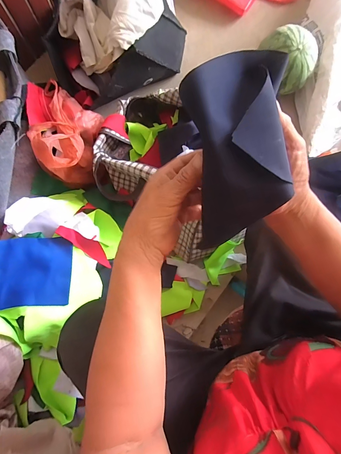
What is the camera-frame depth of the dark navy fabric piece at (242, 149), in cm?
23.3
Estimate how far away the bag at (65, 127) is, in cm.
68.0
